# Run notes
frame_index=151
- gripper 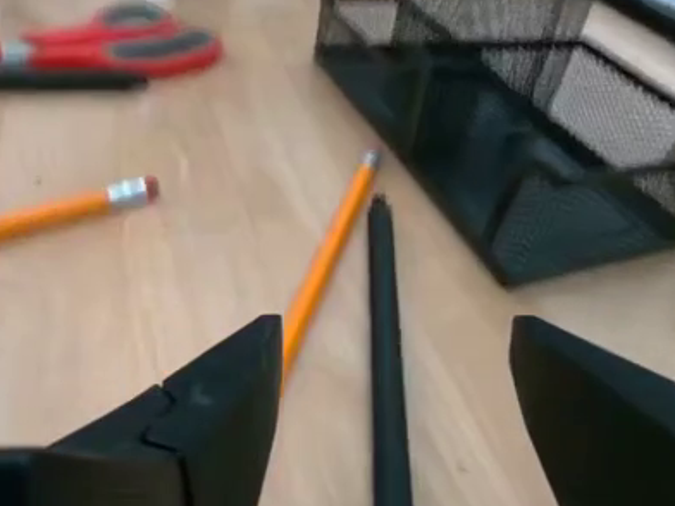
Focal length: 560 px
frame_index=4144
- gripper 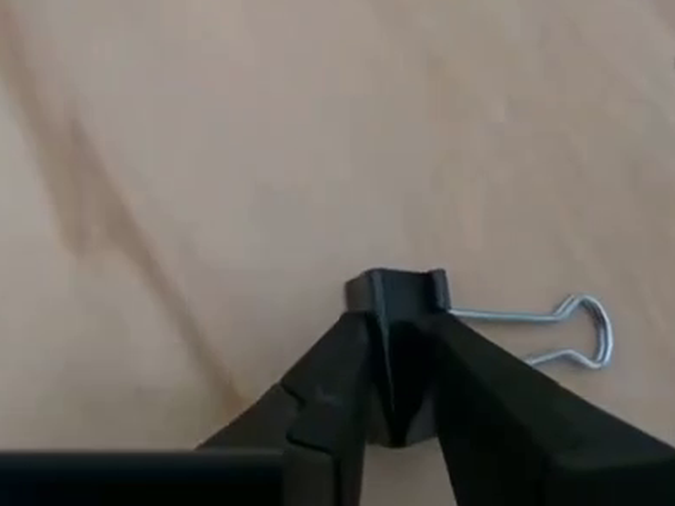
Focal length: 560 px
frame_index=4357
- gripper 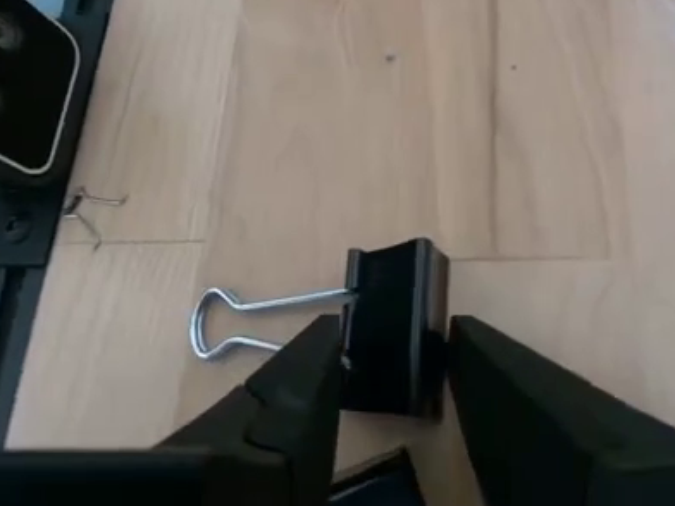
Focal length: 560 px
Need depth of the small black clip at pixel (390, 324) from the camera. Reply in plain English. I'd estimate 9.8cm.
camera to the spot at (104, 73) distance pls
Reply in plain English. Roughly 15.0cm.
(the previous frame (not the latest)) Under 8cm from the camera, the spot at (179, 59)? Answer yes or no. no
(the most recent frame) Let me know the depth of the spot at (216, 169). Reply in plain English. 13.3cm.
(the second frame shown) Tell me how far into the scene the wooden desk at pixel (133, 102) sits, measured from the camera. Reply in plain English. 9.8cm or so.
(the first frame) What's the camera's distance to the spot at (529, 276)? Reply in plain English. Looks like 21.3cm.
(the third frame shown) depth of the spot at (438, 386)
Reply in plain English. 9.9cm.
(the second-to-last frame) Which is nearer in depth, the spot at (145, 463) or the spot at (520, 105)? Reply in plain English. The closer one is the spot at (145, 463).
